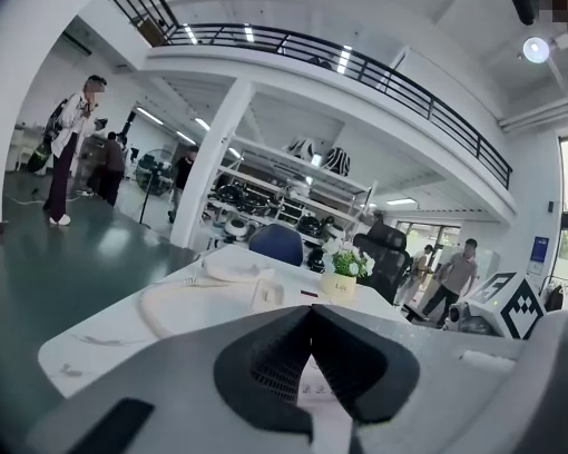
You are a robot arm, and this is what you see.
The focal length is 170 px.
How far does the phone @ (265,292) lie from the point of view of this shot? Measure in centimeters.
31.0 cm
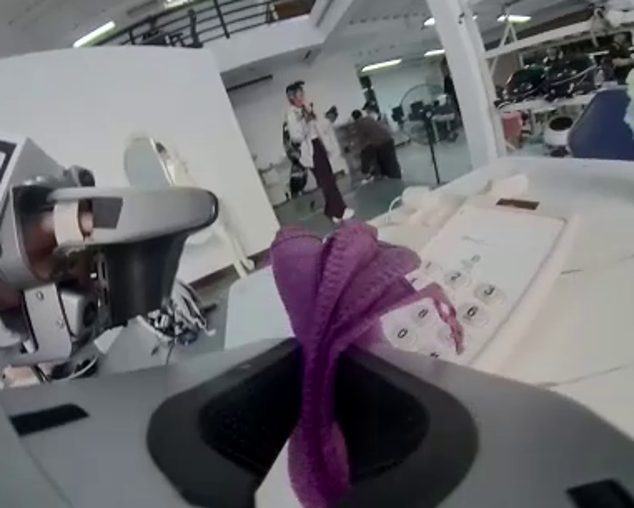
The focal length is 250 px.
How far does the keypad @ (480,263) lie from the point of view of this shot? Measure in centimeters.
17.1 cm
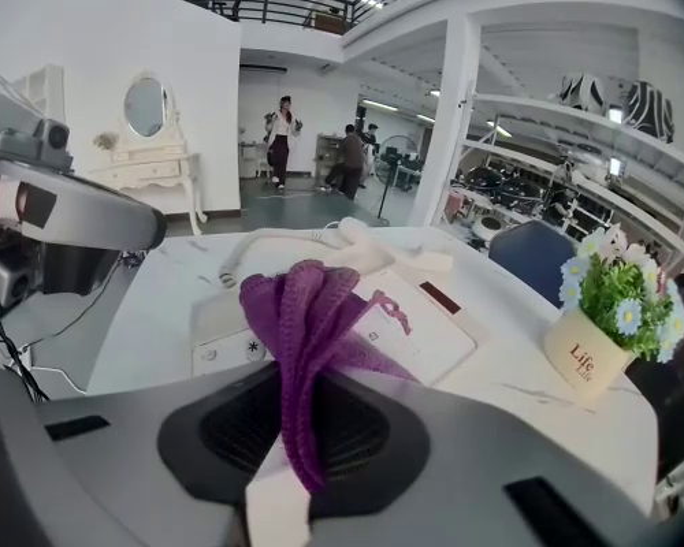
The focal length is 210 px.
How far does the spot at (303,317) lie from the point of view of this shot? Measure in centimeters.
8.7 cm
